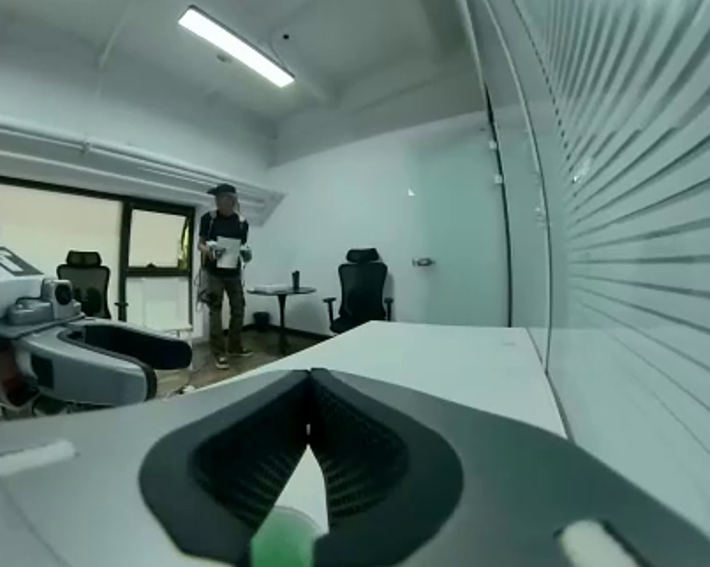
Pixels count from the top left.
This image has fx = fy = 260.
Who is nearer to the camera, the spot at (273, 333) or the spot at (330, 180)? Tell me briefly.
The spot at (330, 180) is nearer.
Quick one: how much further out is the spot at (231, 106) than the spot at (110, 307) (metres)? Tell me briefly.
Roughly 0.63 m.
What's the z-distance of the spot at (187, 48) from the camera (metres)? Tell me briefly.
It's roughly 1.81 m from the lens.
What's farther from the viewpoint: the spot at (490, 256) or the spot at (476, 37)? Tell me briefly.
The spot at (490, 256) is the more distant one.
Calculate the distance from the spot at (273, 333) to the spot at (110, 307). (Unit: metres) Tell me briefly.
Best guess: 2.14 m.
